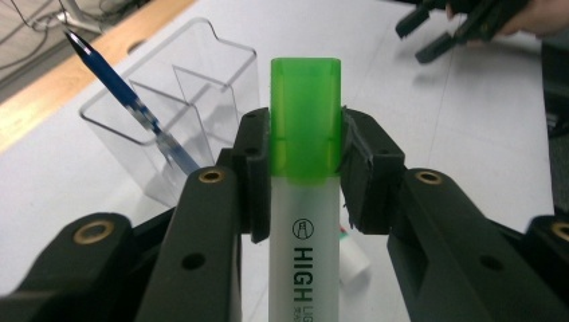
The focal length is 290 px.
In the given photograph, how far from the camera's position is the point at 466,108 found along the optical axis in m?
0.33

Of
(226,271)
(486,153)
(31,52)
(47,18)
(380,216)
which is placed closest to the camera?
(226,271)

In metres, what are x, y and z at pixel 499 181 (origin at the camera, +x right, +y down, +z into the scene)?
(0.202, 0.019, 0.270)

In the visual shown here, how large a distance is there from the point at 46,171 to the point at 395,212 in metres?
0.33

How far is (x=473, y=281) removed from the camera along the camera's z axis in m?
0.05

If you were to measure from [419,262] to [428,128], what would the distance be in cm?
27.1

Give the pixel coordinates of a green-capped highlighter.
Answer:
(303, 201)

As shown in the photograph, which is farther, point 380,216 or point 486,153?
point 486,153

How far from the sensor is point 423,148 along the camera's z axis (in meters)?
0.29

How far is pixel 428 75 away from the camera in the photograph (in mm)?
361

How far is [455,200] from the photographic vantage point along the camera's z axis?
71mm

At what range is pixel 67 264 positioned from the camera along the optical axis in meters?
0.05

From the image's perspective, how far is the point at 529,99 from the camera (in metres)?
0.34

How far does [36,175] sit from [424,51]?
16.69 inches

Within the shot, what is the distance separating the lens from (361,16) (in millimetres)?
443

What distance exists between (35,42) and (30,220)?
6.017 ft

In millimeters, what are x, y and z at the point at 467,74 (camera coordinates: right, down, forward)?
(229, -109, 362)
